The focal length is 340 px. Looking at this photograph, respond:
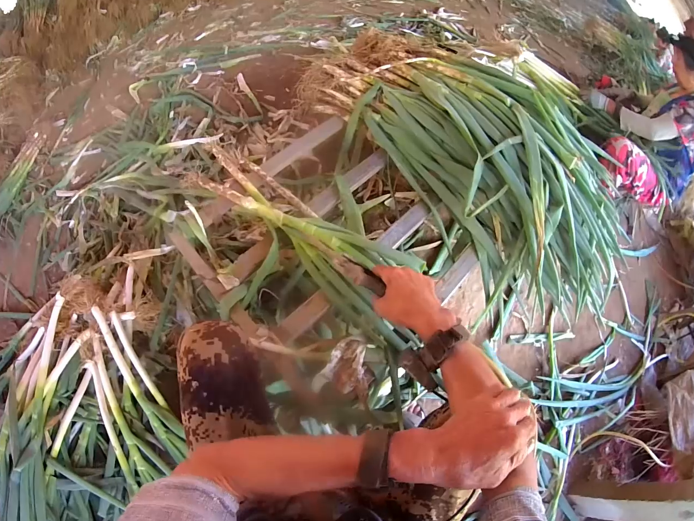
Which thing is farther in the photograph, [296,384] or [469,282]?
[469,282]

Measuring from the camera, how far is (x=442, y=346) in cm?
40.4

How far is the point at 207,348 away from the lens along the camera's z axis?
1.411ft

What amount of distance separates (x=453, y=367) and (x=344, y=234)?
361 millimetres

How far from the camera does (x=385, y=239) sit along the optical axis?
28.10 inches

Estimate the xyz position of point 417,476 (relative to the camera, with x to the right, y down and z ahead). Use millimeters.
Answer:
(71, 195, 256)

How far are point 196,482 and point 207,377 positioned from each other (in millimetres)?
197

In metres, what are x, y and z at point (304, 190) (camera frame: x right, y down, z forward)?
(-0.147, -0.246, 1.149)

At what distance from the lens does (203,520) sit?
193 millimetres

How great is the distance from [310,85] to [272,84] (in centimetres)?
62.3

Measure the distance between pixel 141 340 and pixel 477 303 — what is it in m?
1.072

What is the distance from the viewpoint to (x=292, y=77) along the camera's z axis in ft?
4.801

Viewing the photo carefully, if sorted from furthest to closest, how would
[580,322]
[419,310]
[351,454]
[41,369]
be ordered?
[580,322] > [41,369] > [419,310] > [351,454]

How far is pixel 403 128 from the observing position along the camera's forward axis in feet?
2.600

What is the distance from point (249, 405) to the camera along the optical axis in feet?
1.523

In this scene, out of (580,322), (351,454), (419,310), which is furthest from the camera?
(580,322)

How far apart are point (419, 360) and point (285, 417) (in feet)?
1.848

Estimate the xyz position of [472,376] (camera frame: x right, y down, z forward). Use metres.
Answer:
(0.157, 0.141, 0.376)

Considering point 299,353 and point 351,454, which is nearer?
point 351,454

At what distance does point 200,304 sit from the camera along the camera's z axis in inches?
36.60

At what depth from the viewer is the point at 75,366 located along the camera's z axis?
2.039ft

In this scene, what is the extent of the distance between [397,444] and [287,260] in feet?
2.344

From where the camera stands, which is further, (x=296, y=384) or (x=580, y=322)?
(x=580, y=322)
